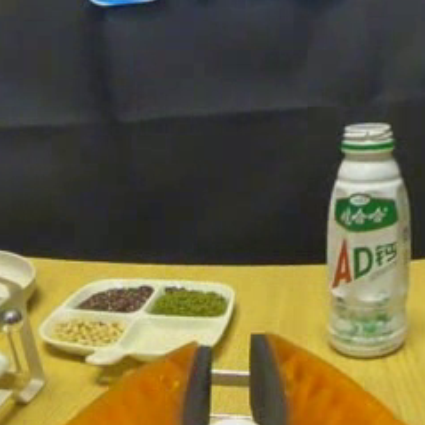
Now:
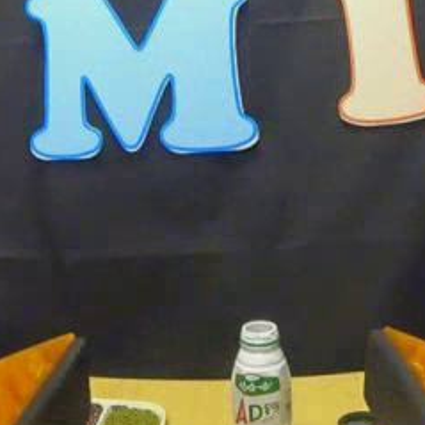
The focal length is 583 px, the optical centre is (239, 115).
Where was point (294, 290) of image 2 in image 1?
hidden
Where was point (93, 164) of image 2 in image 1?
[157, 9]
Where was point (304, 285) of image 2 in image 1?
[405, 151]
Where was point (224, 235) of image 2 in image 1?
[310, 89]
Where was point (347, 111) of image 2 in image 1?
out of view
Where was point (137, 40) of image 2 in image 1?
out of view
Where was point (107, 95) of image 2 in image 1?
out of view
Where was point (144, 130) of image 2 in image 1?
out of view
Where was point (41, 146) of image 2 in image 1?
out of view
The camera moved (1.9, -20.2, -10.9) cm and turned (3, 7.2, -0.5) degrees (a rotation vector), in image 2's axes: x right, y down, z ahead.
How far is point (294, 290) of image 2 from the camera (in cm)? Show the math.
In image 1: hidden, so can't triangulate
Estimated depth ~ 84.0 cm
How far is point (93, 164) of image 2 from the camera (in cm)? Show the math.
In image 1: (157, 9)
Lens distortion: too large to triangulate
Estimated depth ~ 84.2 cm
